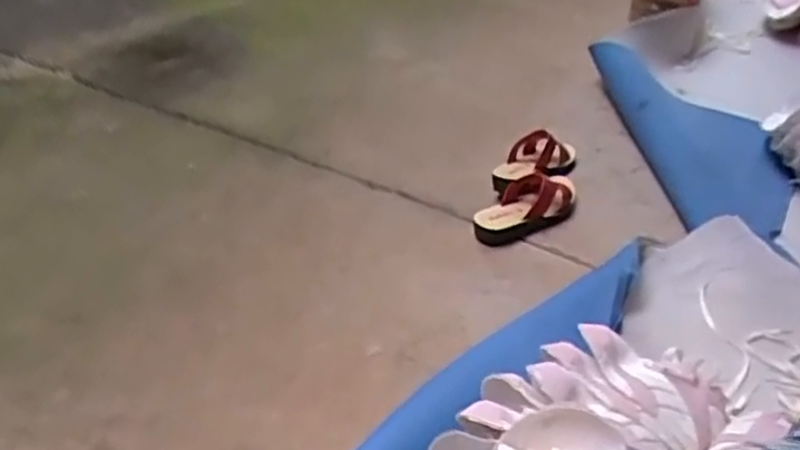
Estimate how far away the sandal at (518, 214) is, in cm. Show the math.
Endpoints: (473, 228), (574, 186)
Physical size ≈ 19.1 cm
Size in pixels = √((574 − 473)² + (228 − 186)²) = 109 px
Focal length ≈ 780 px
Distance = focal length × physical size ÷ size in pixels = 780 × 19.1 ÷ 109 = 136.7 cm
